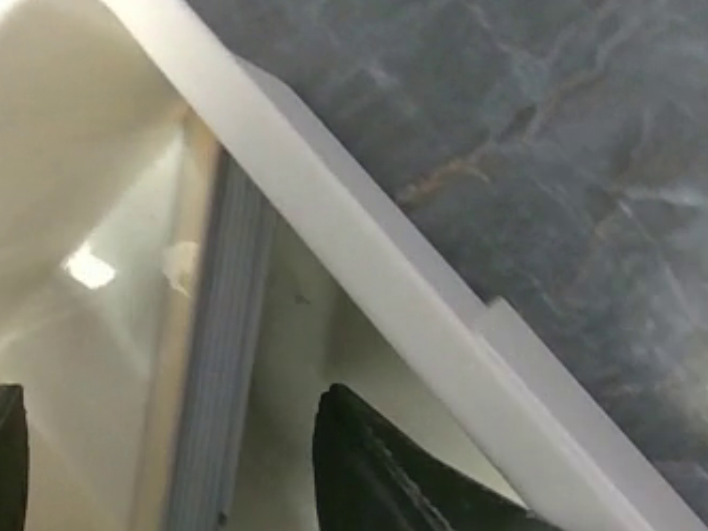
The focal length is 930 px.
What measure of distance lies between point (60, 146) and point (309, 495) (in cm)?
7.5

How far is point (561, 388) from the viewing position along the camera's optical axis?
0.148 meters

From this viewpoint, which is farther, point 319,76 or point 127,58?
point 319,76

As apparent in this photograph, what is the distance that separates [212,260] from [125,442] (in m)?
0.045

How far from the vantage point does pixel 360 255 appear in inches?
3.88

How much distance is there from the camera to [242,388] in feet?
0.500

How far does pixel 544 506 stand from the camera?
0.098m

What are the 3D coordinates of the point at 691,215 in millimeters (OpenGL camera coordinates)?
(49, 7, -151)

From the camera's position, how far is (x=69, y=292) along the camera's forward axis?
17.3 centimetres

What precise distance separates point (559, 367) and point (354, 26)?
0.213 feet

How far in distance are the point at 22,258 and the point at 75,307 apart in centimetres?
1.6

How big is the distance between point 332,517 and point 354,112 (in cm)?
6.9

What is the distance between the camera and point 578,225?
154 mm

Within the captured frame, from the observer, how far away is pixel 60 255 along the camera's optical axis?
6.65 inches

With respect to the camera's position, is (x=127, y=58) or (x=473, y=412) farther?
(x=127, y=58)

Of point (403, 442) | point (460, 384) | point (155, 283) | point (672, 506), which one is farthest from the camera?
point (155, 283)

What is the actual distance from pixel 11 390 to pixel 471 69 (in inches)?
3.50

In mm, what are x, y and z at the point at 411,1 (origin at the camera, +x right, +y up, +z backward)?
(9, 43, -157)

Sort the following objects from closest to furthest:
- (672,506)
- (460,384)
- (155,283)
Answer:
(460,384) < (672,506) < (155,283)

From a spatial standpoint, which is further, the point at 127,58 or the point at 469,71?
the point at 469,71

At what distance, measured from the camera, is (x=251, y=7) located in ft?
0.537

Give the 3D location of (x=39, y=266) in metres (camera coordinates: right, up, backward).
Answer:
(-0.060, 0.000, -0.168)

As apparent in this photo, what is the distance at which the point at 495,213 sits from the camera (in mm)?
157
